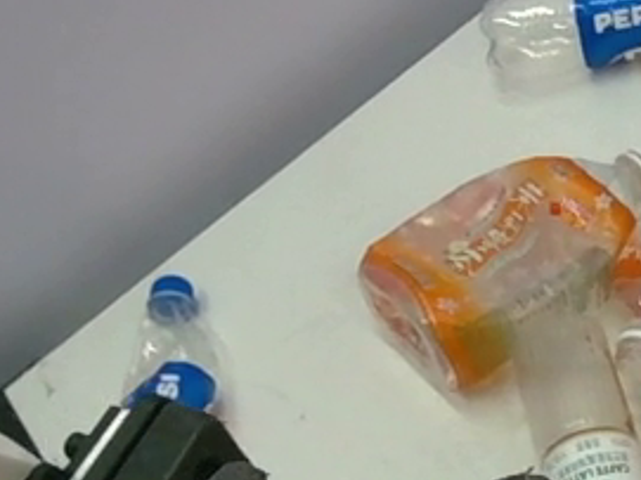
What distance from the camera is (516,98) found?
2.440ft

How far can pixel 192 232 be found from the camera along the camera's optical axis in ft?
2.71

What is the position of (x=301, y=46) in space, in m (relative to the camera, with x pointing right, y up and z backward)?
(-0.012, 0.144, -0.803)

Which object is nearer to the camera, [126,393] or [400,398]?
[400,398]

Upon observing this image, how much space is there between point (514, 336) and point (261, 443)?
177 mm

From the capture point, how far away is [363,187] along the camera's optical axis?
74.5 cm

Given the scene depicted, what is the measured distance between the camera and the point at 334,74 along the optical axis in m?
0.83

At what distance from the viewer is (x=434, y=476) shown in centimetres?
56.7

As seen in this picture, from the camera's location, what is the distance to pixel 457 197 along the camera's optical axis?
2.098 ft

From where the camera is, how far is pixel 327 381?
642mm

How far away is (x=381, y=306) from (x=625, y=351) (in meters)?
0.16

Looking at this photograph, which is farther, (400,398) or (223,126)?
(223,126)

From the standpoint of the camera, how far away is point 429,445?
1.915ft

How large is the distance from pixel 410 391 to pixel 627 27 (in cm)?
28.3

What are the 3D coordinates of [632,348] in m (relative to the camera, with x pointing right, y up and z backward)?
(0.166, -0.057, -0.530)

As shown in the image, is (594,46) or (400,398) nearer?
(400,398)

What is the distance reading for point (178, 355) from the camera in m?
0.68

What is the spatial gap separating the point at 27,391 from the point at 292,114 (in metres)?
0.29

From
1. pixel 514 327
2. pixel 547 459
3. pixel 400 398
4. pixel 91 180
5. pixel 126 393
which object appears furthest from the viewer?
pixel 91 180

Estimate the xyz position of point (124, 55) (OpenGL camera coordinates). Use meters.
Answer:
(-0.131, 0.123, -0.730)

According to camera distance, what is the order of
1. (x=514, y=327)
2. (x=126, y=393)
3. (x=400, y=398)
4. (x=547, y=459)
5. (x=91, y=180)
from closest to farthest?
(x=547, y=459) < (x=514, y=327) < (x=400, y=398) < (x=126, y=393) < (x=91, y=180)

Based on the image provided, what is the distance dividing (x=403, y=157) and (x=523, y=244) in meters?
0.18

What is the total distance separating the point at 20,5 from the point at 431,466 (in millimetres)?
384
